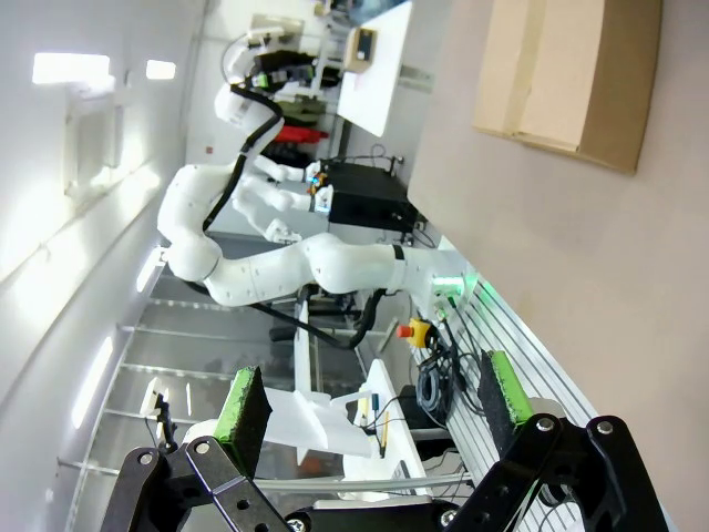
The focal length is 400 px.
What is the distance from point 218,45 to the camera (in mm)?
4860

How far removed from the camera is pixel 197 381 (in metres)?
3.609

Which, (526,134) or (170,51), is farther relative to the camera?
(170,51)

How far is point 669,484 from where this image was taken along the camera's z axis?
279mm

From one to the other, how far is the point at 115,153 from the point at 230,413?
3.552m

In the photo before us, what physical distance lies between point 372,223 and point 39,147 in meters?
2.262

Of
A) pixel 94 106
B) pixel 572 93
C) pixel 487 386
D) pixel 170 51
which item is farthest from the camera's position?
pixel 170 51

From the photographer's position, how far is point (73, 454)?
2.397 m

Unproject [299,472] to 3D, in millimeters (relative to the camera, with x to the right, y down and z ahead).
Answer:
(-475, 1698, 3139)

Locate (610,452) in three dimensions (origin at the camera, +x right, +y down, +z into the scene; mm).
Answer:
(62, 43, 77)

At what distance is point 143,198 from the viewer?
376.5 centimetres

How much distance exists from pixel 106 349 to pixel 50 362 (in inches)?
39.46

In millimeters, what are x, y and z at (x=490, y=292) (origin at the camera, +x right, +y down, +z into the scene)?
(299, 42, 864)

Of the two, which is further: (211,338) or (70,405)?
(211,338)

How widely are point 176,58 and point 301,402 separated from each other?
440.2 cm

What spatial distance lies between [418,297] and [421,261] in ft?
0.327

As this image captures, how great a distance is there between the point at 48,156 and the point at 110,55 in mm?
1087

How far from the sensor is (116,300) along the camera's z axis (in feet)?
11.221

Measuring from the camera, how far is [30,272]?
6.132 ft

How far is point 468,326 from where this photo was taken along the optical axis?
92.8 cm

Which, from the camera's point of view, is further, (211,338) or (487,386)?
(211,338)

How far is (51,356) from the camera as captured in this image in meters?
2.211

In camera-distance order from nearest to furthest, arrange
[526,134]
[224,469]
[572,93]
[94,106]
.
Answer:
[224,469] → [572,93] → [526,134] → [94,106]
